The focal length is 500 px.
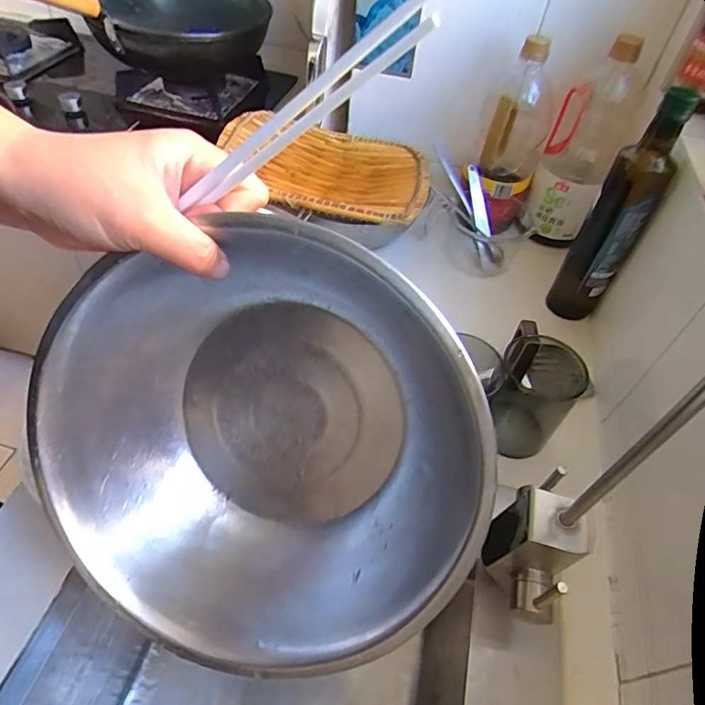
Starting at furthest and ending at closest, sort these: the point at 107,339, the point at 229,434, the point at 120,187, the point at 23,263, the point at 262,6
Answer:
the point at 23,263 → the point at 262,6 → the point at 229,434 → the point at 107,339 → the point at 120,187

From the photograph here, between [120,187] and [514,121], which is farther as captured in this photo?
[514,121]

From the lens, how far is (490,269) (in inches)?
27.56

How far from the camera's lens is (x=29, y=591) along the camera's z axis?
402 millimetres

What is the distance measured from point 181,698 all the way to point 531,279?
64.6 centimetres

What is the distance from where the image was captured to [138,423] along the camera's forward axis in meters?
0.34

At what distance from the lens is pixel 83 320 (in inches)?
10.85

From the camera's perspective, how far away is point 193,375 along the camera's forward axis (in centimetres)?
36.1

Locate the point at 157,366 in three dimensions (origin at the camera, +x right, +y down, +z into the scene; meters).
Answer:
(-0.132, 0.009, 0.335)

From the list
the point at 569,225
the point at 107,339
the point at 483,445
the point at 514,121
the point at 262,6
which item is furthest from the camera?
the point at 262,6

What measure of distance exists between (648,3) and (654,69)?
209mm

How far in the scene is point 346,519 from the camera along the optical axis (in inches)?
13.83

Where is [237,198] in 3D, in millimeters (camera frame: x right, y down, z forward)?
(-57, -76, 246)

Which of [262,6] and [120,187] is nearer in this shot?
[120,187]

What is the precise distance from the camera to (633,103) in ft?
1.93

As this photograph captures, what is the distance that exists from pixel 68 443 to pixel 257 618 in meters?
0.16

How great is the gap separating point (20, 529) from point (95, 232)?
325 millimetres

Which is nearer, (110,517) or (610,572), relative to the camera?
(110,517)

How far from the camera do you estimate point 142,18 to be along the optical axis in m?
0.74

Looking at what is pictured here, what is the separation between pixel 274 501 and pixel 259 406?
0.07m

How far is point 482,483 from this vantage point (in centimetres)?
25.1

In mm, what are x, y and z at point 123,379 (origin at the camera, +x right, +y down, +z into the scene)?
(-148, 18, 320)

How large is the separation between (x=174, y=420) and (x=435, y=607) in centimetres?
22.0
